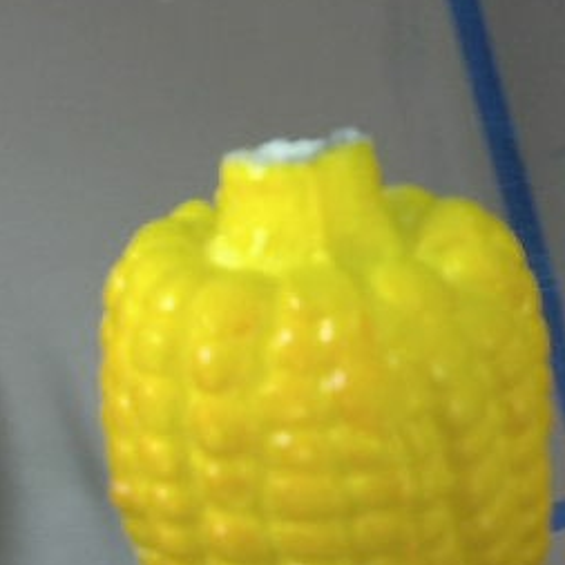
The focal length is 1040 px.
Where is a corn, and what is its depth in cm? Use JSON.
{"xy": [327, 340], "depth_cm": 9.3}
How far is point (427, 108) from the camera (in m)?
0.335
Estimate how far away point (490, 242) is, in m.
0.102
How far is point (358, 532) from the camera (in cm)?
9.3
